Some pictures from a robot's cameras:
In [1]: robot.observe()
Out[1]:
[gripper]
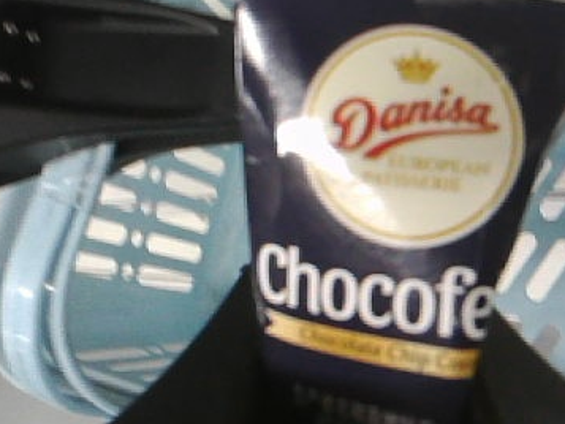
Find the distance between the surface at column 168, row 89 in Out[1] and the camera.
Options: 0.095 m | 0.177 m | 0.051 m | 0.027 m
0.177 m
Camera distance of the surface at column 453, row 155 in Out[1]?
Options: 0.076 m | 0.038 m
0.076 m
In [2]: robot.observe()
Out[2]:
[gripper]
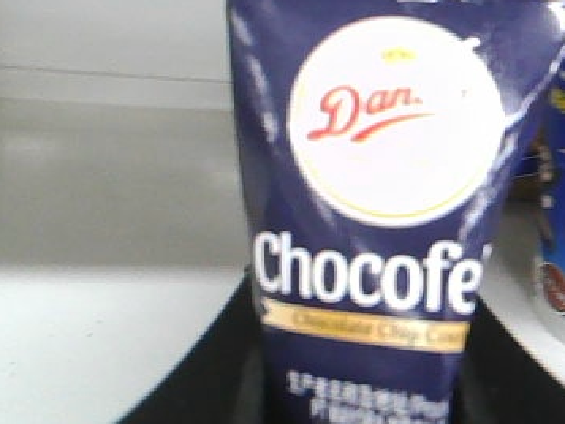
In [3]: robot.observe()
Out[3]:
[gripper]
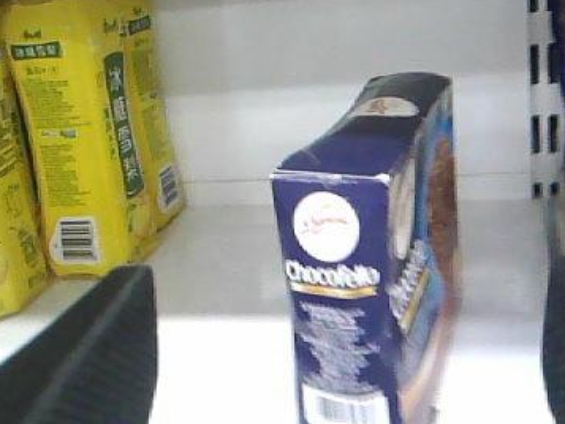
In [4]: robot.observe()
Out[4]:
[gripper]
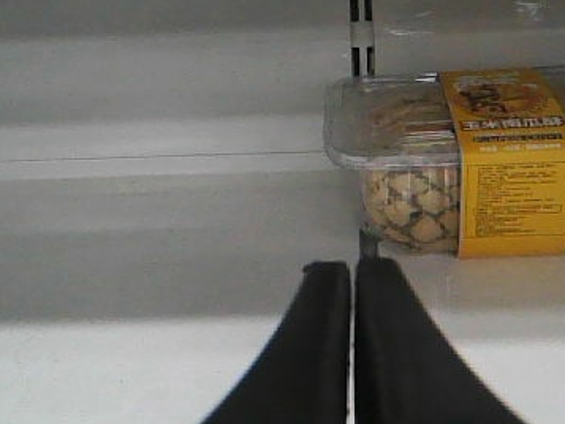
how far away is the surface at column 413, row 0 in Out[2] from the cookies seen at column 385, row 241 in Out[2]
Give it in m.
0.024 m.
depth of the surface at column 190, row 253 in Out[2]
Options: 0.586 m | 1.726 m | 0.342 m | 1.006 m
0.342 m
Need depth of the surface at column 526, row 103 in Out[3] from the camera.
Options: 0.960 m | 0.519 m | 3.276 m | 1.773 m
0.519 m
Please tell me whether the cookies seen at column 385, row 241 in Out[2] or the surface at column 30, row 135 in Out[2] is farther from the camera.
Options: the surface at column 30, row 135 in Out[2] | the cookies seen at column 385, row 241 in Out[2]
the surface at column 30, row 135 in Out[2]
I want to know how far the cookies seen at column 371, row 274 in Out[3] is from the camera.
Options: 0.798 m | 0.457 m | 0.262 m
0.262 m
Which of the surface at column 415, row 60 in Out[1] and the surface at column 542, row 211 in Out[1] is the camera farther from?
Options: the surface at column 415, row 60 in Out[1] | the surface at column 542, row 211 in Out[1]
the surface at column 542, row 211 in Out[1]
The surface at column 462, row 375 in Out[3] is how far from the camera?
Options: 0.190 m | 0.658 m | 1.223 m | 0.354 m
0.354 m
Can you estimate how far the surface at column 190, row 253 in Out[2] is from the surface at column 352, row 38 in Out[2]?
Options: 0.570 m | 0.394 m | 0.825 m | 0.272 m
0.272 m
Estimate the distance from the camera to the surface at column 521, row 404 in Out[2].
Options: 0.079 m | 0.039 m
0.079 m
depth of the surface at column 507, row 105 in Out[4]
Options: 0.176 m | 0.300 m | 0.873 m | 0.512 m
0.512 m
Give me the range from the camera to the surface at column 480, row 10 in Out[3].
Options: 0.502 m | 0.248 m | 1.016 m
0.502 m
